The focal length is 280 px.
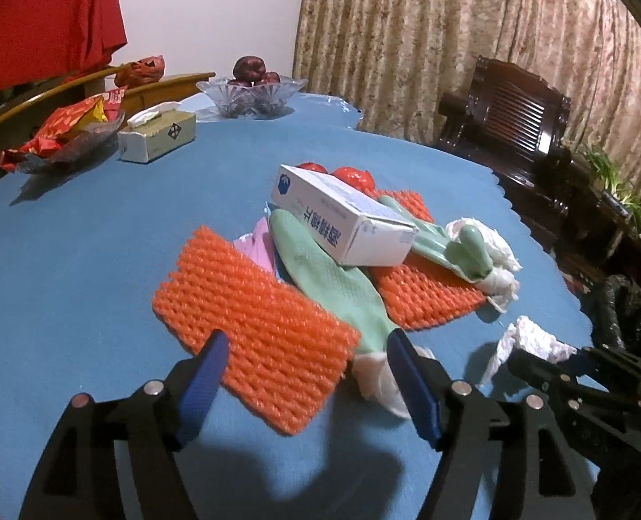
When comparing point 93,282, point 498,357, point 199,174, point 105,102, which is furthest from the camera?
point 105,102

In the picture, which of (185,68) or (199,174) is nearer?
(199,174)

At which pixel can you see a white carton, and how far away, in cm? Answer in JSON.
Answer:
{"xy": [342, 214], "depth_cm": 15.1}

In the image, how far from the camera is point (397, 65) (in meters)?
1.714

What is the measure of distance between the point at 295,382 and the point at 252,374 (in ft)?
0.079

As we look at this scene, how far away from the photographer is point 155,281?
18.9 centimetres

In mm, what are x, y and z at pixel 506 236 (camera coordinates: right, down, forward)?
(251, -33, 309)

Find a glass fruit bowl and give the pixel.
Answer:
[253, 91]

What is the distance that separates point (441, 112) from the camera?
1113mm

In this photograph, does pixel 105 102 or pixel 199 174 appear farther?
pixel 105 102

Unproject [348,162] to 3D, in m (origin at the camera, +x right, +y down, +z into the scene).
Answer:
(0.043, -0.144, 0.391)

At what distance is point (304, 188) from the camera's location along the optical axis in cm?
18.1

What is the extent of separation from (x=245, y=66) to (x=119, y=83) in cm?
94.7

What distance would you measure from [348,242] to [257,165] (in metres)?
0.263

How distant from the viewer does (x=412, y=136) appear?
78.74 inches

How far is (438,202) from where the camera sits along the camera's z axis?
338 millimetres

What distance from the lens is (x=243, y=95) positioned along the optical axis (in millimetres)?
501

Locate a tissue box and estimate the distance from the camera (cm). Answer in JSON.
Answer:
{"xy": [159, 136], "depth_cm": 34.5}

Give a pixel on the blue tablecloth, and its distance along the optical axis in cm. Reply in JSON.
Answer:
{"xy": [83, 263], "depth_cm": 19.0}

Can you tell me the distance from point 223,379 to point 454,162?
507mm

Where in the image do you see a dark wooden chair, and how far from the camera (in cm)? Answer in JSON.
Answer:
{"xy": [508, 120], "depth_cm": 131.1}

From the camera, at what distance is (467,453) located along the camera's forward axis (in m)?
0.047
